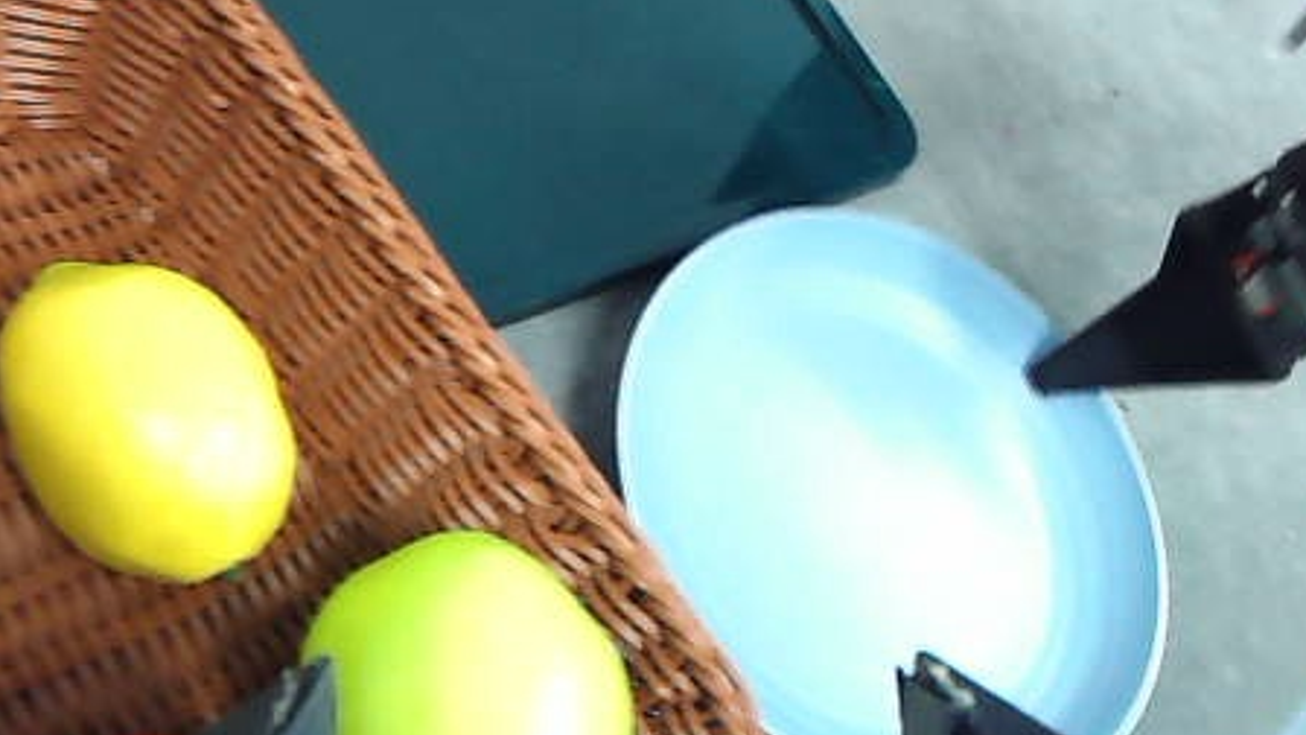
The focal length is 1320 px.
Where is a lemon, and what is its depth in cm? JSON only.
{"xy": [147, 421], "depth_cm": 28.1}
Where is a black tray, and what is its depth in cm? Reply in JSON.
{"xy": [543, 53], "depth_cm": 46.9}
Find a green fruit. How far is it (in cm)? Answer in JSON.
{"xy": [476, 730], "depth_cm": 25.8}
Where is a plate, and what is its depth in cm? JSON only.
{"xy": [835, 462], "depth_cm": 44.5}
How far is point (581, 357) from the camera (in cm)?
42.1
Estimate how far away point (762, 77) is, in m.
0.517
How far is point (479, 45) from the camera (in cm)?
45.8
